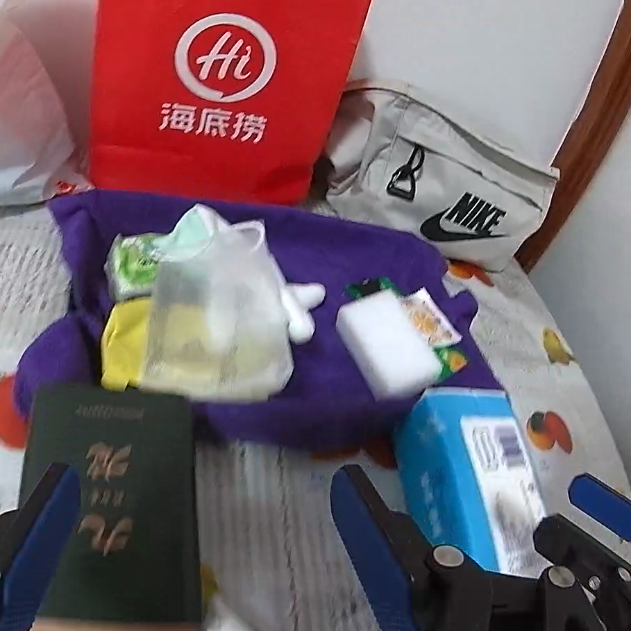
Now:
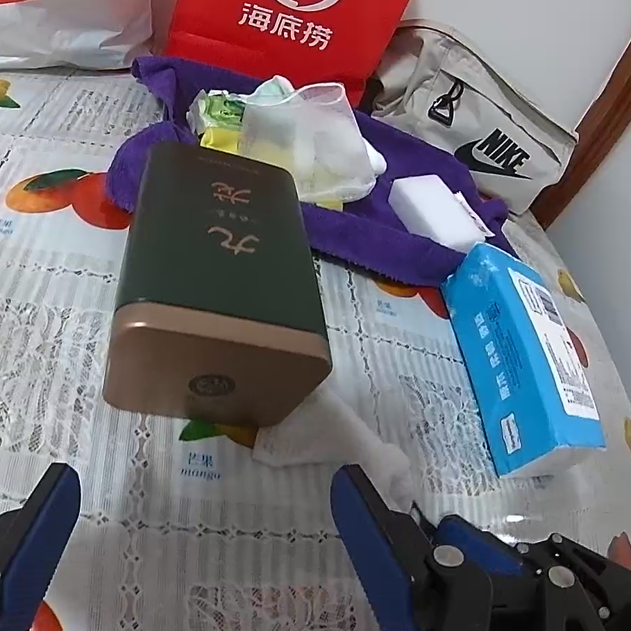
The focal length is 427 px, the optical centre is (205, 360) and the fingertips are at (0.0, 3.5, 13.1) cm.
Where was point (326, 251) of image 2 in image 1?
[252, 437]
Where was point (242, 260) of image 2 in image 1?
[113, 558]
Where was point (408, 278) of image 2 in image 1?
[346, 443]
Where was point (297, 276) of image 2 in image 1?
[171, 559]
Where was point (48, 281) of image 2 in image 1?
out of view
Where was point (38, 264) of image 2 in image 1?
out of view
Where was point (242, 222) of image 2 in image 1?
[115, 506]
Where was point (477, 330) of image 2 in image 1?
[422, 491]
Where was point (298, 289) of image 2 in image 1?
[172, 574]
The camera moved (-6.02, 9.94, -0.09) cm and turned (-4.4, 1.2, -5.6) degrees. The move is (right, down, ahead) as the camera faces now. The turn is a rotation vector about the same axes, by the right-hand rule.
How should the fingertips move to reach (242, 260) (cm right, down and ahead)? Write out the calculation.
Same point in image 1: (113, 558)
Lens distortion: too large to triangulate
Estimated depth ≈ 15.8 cm
Right of the camera = (x - centre x) · depth / focal length = (242 - 205) · 15.8 / 427 = 1.4 cm
Down from the camera = (y - centre y) · depth / focal length = (260 - 360) · 15.8 / 427 = -3.7 cm
From the fingertips = (right, down, depth) - fingertips = (1.4, -3.7, 15.8) - (0.0, 3.5, 13.1) = (1.4, -7.2, 2.7) cm
Between the fingers? no
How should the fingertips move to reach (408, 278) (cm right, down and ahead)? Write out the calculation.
Same point in image 1: (346, 443)
Lens distortion: too large to triangulate
Estimated depth ≈ 27.0 cm
Right of the camera ≈ 14.2 cm
Down from the camera ≈ -5.7 cm
From the fingertips = (right, down, depth) - fingertips = (14.2, -5.7, 27.0) - (0.0, 3.5, 13.1) = (14.2, -9.2, 13.9) cm
Between the fingers? no
